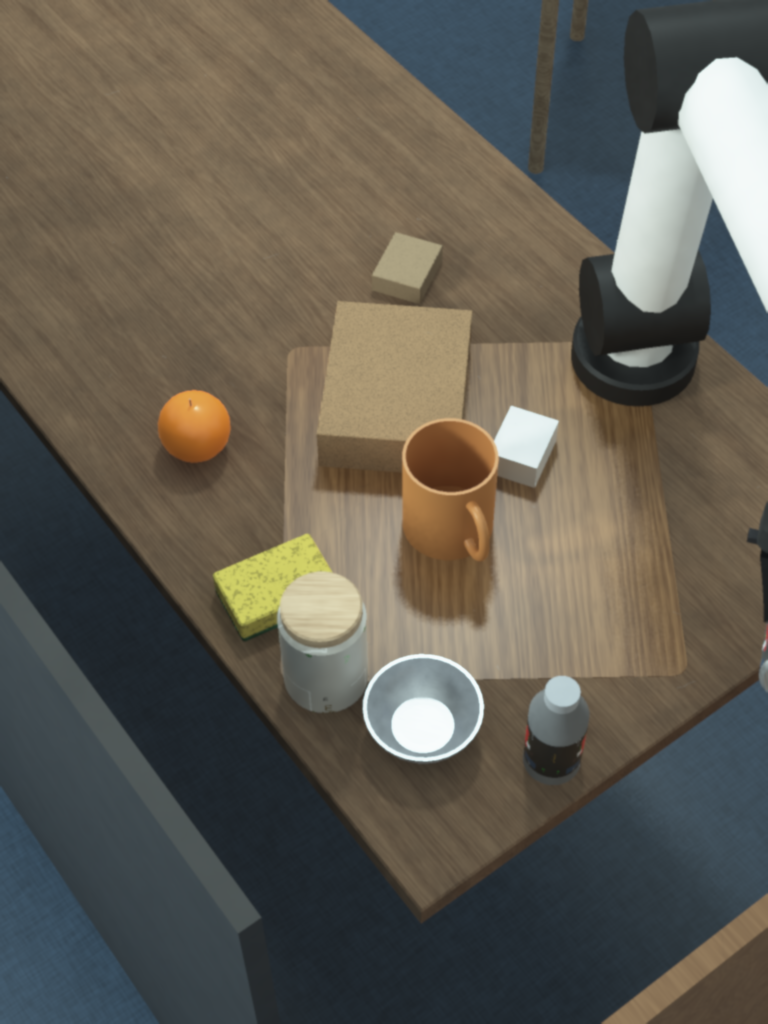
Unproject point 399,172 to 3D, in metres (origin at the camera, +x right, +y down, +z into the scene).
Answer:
(0.018, -0.401, 1.971)

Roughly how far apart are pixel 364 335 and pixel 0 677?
20.11 inches

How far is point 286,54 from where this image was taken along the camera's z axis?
6.873ft

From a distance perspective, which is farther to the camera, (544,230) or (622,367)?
(544,230)

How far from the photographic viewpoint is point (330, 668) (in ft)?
4.86

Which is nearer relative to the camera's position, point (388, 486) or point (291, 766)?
point (388, 486)

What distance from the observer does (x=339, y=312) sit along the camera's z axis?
1770mm

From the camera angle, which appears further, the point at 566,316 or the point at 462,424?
the point at 566,316

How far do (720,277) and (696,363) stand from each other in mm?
1155

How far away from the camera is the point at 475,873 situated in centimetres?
146.4

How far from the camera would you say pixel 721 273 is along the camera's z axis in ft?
9.43

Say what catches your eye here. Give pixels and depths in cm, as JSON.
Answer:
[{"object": "block", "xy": [524, 445], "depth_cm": 169.2}, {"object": "jar", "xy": [323, 642], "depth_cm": 145.0}]

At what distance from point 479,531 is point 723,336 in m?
1.35

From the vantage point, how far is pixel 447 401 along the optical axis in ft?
5.57

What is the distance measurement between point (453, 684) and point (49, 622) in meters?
1.08

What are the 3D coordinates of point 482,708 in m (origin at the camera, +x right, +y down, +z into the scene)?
(0.089, 0.178, 1.513)

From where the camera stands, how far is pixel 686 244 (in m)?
1.58

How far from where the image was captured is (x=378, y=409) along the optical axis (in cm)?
169.3
